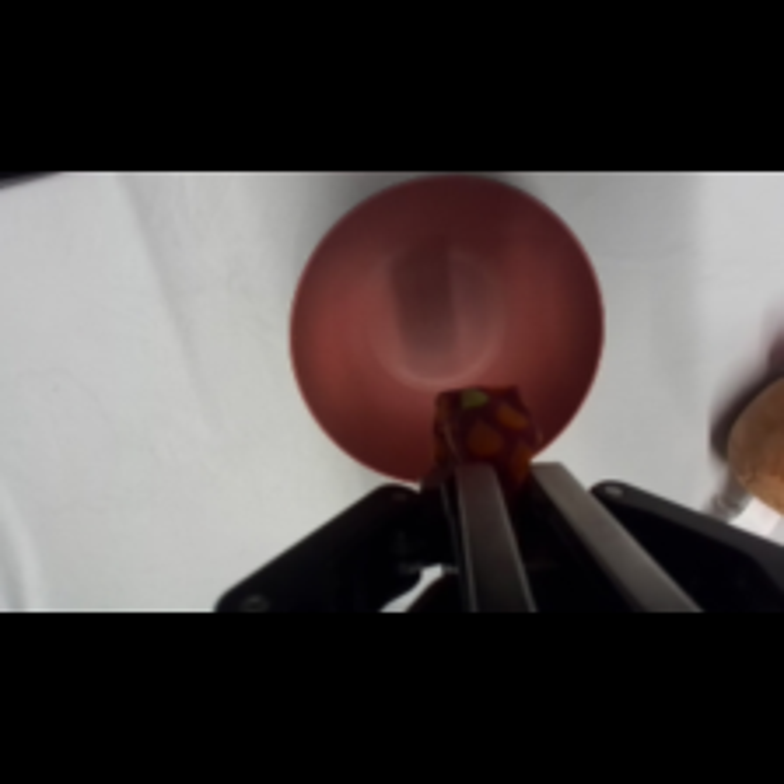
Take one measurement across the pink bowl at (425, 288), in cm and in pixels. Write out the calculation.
True size ≈ 17.0 cm
Opposite edges: (296, 362), (597, 281)
Size in pixels = √((597 − 296)² + (362 − 281)²) = 312 px
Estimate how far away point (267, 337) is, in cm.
29.5
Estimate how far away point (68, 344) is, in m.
0.30
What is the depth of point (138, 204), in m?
0.27
